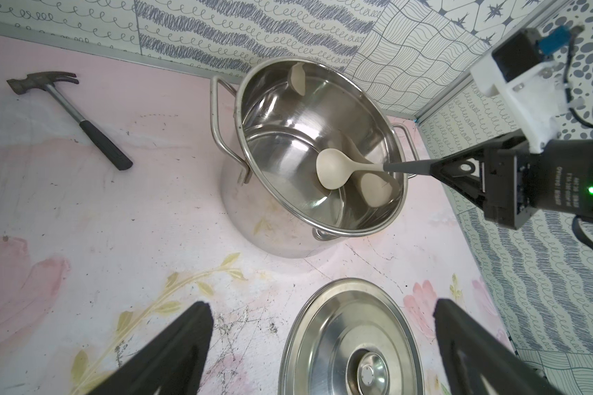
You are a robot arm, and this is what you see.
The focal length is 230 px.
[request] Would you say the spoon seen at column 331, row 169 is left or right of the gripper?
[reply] right
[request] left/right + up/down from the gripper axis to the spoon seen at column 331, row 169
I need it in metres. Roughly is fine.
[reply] 0.02 metres to the right, then 0.11 metres down
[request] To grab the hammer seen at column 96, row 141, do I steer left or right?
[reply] left
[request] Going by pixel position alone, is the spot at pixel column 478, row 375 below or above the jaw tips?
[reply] below
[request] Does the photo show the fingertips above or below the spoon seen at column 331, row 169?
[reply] below
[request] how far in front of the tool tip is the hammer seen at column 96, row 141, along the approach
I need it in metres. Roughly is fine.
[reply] 0.25 metres
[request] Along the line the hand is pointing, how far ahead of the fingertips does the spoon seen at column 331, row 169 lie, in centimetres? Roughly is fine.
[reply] 37 centimetres
